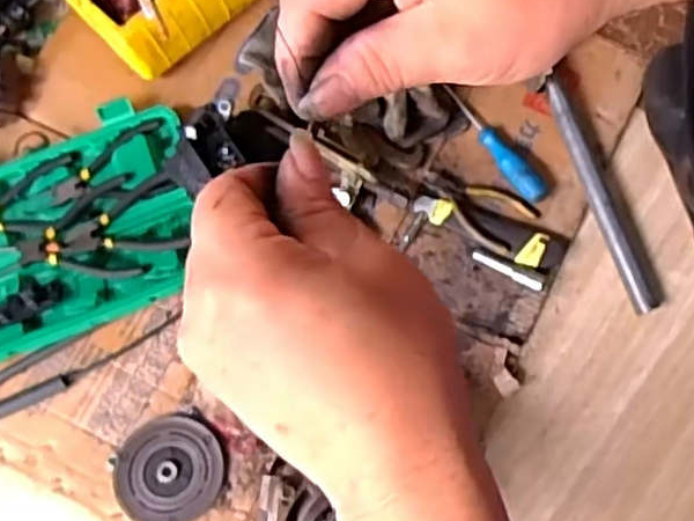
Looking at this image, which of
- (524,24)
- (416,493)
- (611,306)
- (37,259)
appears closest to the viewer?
(416,493)

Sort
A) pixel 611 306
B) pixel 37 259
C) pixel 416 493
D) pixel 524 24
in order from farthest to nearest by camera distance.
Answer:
pixel 37 259 > pixel 611 306 > pixel 524 24 > pixel 416 493

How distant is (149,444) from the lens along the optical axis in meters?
0.814

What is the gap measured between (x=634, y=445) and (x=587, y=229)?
8.85 inches

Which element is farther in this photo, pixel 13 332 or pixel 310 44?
pixel 13 332

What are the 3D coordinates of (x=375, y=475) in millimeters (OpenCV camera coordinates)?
(9, 62, 225)

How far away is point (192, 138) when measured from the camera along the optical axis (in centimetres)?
79.0

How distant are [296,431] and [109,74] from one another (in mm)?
776

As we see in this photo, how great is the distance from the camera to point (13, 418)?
84.4 cm

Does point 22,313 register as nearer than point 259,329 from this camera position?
No

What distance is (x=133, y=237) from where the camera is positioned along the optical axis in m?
0.840

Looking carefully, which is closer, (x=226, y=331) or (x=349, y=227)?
(x=226, y=331)

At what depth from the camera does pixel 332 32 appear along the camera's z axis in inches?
10.15

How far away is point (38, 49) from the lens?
3.166ft

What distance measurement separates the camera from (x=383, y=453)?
22.3 centimetres

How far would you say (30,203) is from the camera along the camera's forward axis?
88.3 cm

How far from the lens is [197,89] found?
2.954ft

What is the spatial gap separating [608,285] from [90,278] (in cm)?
53.9

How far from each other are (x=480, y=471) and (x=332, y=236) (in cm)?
8.7

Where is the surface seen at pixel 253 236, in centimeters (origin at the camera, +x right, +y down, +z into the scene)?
(-2.7, -0.7, 23.4)

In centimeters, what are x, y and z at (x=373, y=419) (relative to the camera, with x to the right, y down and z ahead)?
(0.8, 4.6, 22.2)

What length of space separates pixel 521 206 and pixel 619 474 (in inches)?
11.33

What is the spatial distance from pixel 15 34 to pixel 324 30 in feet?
2.667
